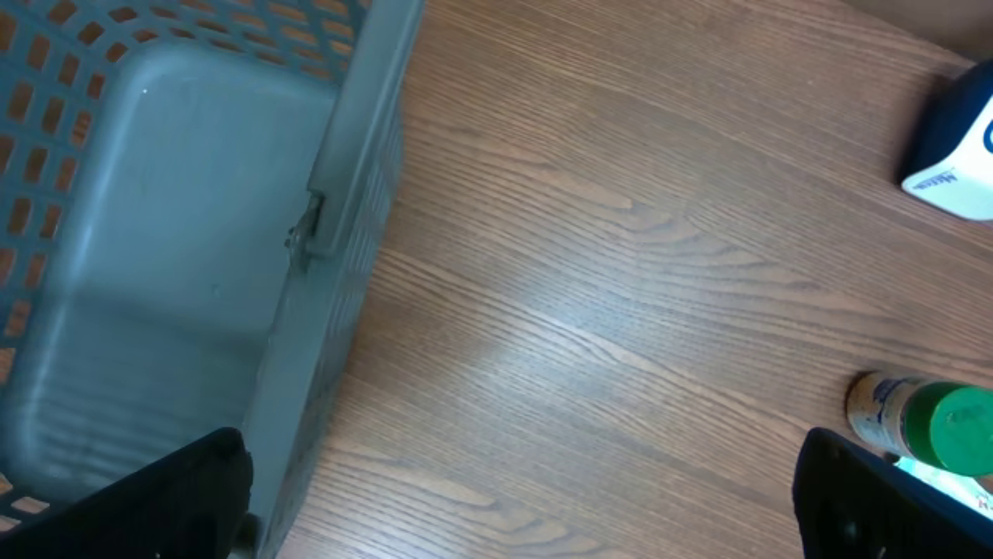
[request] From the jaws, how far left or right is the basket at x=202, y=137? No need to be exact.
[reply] left: 24 cm
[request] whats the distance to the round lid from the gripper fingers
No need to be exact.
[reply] 43 cm
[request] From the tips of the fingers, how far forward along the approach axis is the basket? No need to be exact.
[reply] 34 cm
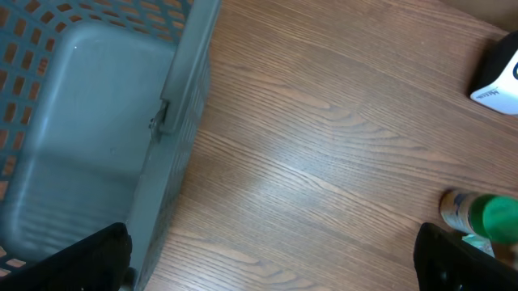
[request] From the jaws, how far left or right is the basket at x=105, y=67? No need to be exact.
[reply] left: 24 cm
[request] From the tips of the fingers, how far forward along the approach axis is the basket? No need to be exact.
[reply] 35 cm
